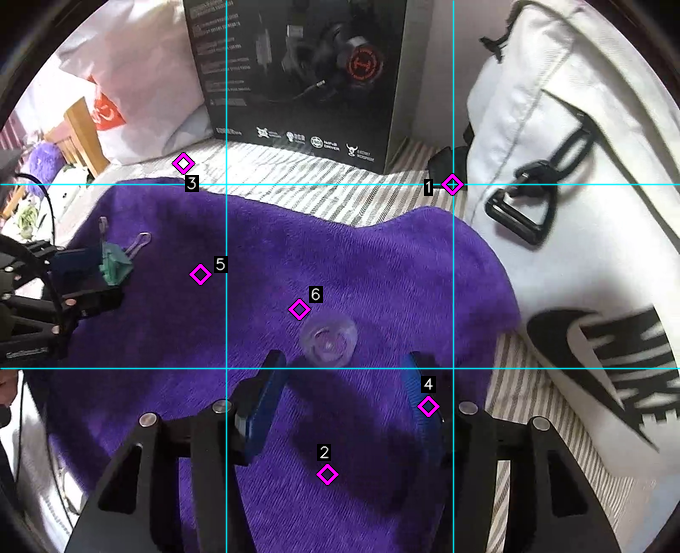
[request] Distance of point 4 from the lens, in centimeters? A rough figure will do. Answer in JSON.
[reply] {"value_cm": 8}
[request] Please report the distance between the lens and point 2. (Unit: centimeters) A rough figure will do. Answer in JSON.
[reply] {"value_cm": 10}
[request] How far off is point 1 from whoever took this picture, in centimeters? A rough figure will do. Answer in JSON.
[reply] {"value_cm": 20}
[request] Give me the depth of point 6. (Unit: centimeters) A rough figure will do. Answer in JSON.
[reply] {"value_cm": 14}
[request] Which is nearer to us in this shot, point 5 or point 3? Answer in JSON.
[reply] {"value": "point 5"}
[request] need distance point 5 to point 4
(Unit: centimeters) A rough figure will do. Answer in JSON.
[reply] {"value_cm": 15}
